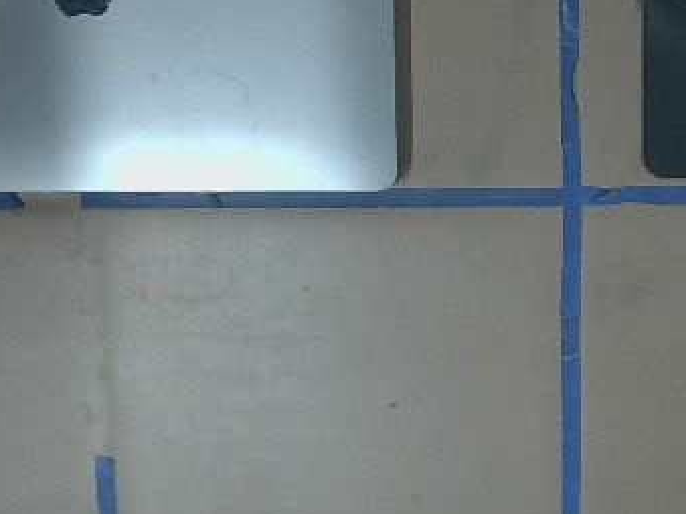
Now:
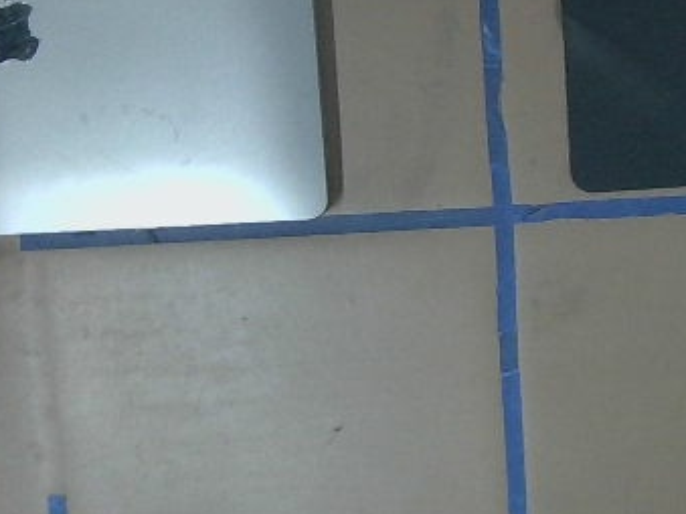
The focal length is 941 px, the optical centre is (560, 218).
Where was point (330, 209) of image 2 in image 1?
[398, 182]
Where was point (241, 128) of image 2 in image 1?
[312, 96]
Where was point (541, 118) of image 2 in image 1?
[615, 100]
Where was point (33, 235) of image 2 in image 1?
[94, 194]
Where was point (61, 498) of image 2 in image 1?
[109, 461]
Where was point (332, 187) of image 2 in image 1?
[401, 159]
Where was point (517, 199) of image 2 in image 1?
[586, 181]
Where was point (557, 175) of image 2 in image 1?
[629, 158]
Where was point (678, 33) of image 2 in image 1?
out of view
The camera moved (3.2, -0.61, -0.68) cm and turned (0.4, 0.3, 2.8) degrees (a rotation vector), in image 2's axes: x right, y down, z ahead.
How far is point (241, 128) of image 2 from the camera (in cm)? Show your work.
In image 1: (312, 96)
Lens distortion: small
With the camera's turn undone = (312, 96) rotated by (-0.4, -0.3, -2.8) degrees = (301, 115)
Parallax in x = 301 - 241 = 60 px
Pixels from centre = 301 - 560 = -259 px
Depth = (focal length * move right - pixels from centre * move ahead) / parallax = (941 * 3.2 - (-259) * (-0.68)) / 60 = (3011.2 - 176.12) / 60 = 2835.08 / 60 = 47.3 cm
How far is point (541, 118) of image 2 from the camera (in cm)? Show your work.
In image 1: (615, 100)
Lens distortion: small
With the camera's turn undone = (615, 100) rotated by (-0.4, -0.3, -2.8) degrees = (604, 104)
Parallax in x = 604 - 541 = 63 px
Pixels from centre = 604 - 560 = 44 px
Depth = (focal length * move right - pixels from centre * move ahead) / parallax = (941 * 3.2 - 44 * (-0.68)) / 63 = (3011.2 - (-29.92)) / 63 = 3041.12 / 63 = 48.3 cm
